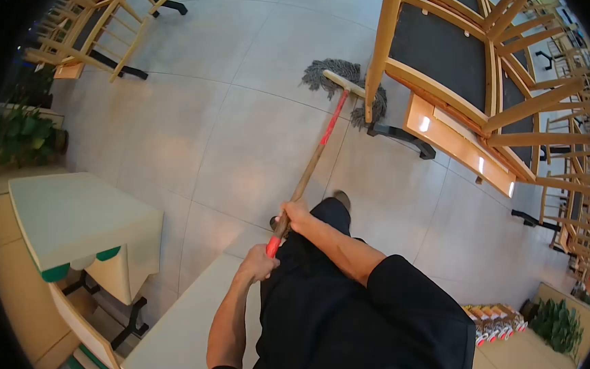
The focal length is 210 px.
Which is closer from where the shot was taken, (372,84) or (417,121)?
(417,121)

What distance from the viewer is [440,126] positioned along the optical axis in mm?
498

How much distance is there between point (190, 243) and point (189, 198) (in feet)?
1.050

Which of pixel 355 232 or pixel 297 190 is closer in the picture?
pixel 297 190

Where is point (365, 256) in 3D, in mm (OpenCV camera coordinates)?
(146, 149, 402)

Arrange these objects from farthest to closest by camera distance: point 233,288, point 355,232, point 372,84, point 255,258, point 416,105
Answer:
1. point 355,232
2. point 372,84
3. point 416,105
4. point 255,258
5. point 233,288

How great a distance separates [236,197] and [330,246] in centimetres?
96.1

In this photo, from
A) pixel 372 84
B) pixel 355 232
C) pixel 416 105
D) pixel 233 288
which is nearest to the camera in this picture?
pixel 233 288

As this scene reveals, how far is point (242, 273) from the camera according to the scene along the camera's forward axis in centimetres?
40.9

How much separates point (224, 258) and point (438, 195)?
152.7cm

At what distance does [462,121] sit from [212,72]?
1.354m

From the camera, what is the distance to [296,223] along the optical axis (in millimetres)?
513

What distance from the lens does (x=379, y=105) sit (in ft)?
3.815

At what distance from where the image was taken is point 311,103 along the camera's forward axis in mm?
1219

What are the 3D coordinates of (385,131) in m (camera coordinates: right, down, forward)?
(0.511, -0.308, 1.101)

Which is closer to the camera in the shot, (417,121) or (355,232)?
(417,121)

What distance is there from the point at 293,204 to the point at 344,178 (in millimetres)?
779

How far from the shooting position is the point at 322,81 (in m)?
1.202

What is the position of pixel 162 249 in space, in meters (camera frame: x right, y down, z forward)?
(-1.014, 0.474, 1.316)

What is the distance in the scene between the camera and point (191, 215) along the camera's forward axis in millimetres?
1297

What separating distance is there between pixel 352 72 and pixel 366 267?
3.977ft

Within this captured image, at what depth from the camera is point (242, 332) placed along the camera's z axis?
34.9 cm

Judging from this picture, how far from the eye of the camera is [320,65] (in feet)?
3.893
